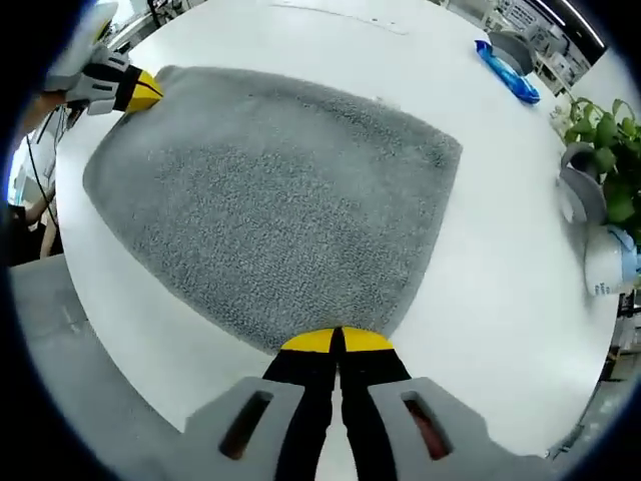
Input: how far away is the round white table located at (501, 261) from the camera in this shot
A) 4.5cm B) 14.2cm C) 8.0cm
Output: B
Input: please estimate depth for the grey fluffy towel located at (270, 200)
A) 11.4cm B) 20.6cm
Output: A
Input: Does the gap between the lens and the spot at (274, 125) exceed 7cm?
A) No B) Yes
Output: B
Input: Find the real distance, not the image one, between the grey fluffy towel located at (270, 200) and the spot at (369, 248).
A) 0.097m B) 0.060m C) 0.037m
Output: B
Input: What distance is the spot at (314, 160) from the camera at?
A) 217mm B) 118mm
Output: B
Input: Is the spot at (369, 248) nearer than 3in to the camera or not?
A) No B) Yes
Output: A
